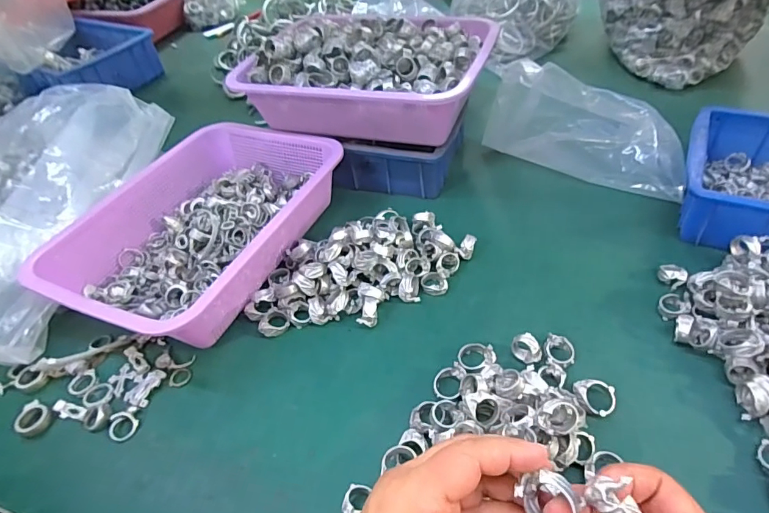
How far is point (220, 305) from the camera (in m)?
0.472
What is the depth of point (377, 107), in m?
0.520
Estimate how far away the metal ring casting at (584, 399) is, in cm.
36.0
